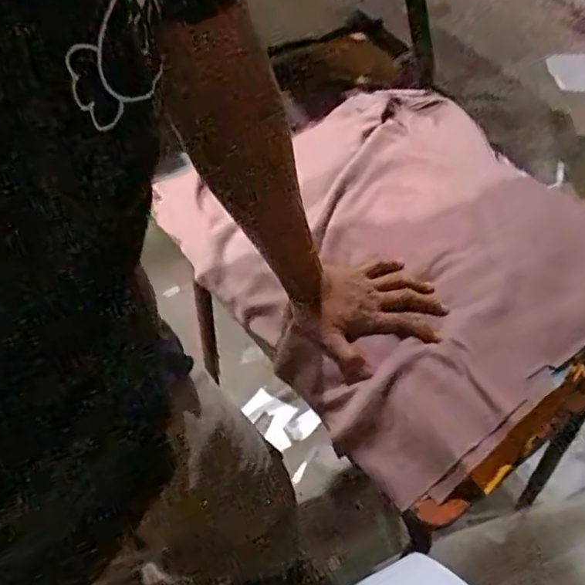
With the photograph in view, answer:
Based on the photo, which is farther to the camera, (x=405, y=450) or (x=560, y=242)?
(x=560, y=242)

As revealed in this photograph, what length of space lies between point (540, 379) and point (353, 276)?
24.7 centimetres

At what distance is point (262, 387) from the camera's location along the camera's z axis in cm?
152.2

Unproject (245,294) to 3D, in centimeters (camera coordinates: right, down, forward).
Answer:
(-5.6, 0.3, 71.2)

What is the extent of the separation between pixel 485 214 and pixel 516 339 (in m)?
0.228

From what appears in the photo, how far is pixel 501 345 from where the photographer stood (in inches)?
25.34

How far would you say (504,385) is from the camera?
0.612 meters

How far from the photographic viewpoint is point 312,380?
0.638m

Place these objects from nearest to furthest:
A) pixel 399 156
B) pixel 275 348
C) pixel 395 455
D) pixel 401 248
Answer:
pixel 395 455 → pixel 275 348 → pixel 401 248 → pixel 399 156

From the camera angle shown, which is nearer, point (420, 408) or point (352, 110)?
point (420, 408)

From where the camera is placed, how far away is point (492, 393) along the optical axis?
1.986 feet

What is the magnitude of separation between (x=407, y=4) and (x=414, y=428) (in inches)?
80.16

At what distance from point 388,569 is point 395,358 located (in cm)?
24.2

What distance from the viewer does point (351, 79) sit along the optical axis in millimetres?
2311

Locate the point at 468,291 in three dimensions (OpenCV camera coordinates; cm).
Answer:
(22.1, -0.1, 71.0)

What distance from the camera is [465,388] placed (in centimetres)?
61.0

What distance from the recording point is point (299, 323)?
25.76 inches

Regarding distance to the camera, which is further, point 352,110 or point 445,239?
point 352,110

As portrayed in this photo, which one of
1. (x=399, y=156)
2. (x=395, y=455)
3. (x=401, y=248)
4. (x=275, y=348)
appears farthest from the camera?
(x=399, y=156)

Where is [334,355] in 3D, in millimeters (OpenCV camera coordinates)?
(48, 70, 634)

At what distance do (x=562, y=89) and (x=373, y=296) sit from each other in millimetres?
2281

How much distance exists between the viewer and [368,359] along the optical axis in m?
0.629

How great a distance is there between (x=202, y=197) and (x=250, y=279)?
0.134 meters
